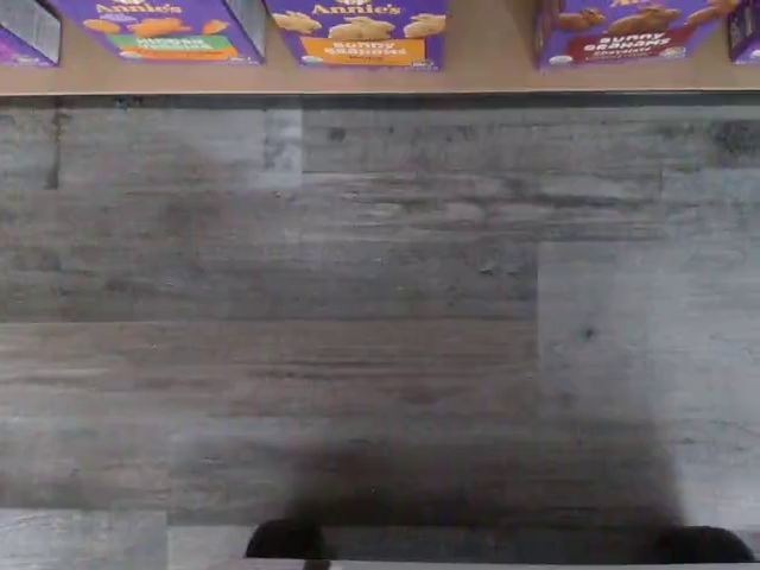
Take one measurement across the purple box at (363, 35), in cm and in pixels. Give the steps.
Actual size ≈ 13.4 cm
Endpoints: (284, 35), (443, 35)
Size in pixels = 443 − 284 = 159 px
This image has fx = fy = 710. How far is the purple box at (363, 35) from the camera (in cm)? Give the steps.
Distance = focal length × actual size / size in pixels = 710 × 13.4 / 159 = 59.8 cm
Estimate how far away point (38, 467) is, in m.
0.767
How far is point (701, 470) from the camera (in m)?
0.729
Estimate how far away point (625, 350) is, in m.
0.736
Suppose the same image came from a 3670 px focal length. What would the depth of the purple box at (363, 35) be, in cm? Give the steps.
Distance = focal length × actual size / size in pixels = 3670 × 13.4 / 159 = 309.3 cm
